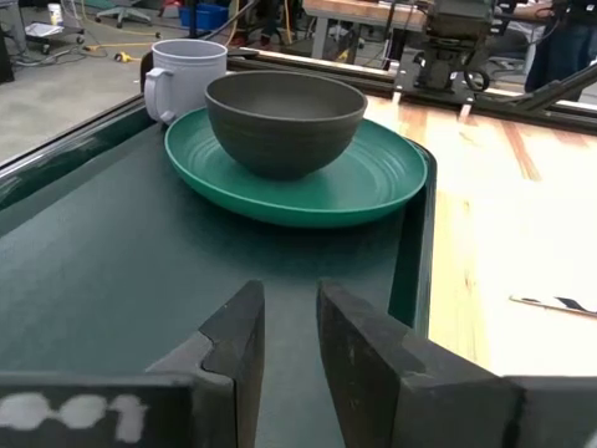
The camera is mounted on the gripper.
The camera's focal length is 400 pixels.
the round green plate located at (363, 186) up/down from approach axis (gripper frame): 4.2 cm down.
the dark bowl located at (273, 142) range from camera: 32.5 cm.
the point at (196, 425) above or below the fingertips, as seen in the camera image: Below.
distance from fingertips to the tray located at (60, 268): 22.9 cm.
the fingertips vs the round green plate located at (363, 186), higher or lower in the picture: Lower.
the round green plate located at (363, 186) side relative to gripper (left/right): Right.
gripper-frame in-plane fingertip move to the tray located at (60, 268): 15.0 cm left; 6.8 cm down.
